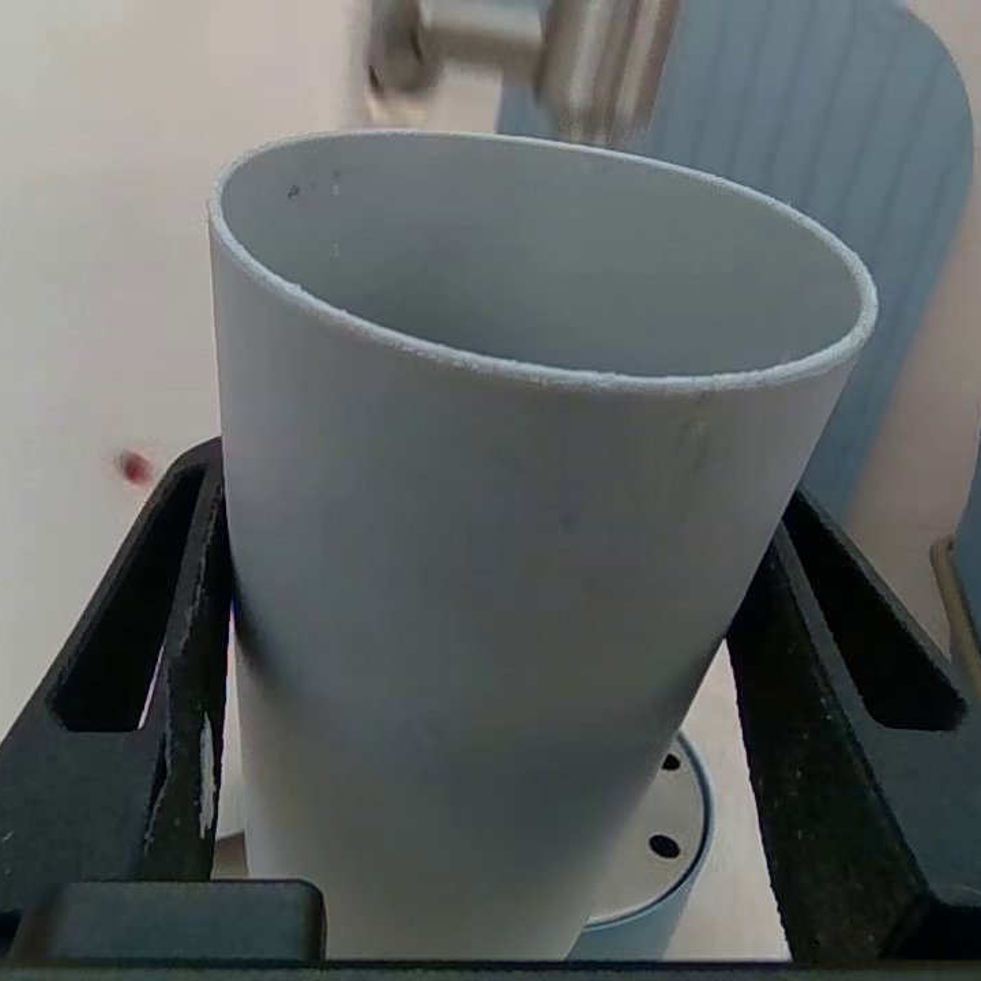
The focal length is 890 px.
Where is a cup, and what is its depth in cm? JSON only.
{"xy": [507, 544], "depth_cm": 7.7}
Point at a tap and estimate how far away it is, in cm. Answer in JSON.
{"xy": [589, 53], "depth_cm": 18.6}
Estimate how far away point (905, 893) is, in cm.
6.7
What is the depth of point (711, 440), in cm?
7.3
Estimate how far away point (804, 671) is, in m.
0.087
